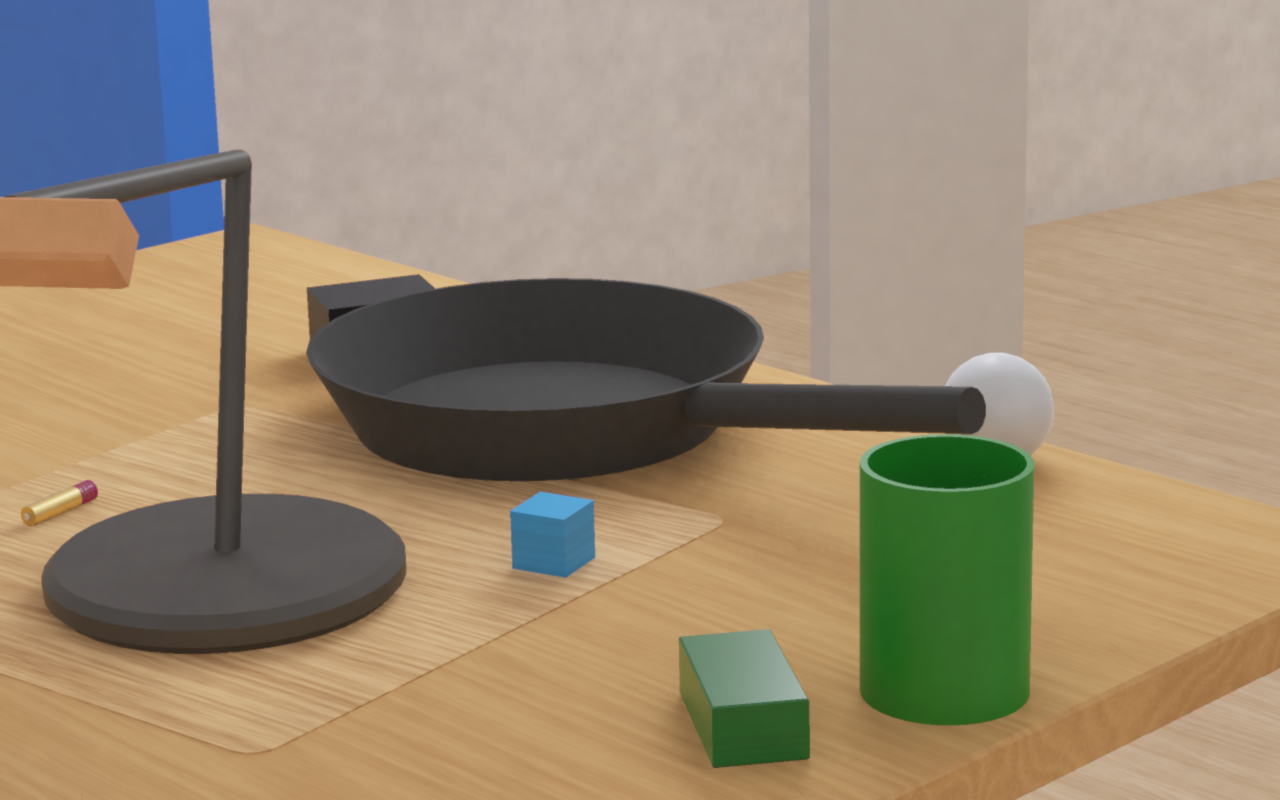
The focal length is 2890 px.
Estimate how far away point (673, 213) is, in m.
4.796
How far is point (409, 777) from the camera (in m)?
1.122
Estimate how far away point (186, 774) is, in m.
1.129
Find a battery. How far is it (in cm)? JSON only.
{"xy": [59, 503], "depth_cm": 140.6}
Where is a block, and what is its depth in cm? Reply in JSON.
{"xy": [744, 698], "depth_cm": 112.2}
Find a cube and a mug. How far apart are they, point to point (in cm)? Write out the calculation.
Cube: at (552, 534), depth ≈ 131.3 cm
Mug: at (946, 578), depth ≈ 113.7 cm
Difference in the image plane ≈ 16.0 cm
Depth difference = 131.3 − 113.7 = 17.6 cm
Total distance = √(difference in the image plane² + depth difference²) = √(16.0² + 17.6²) = 23.8 cm
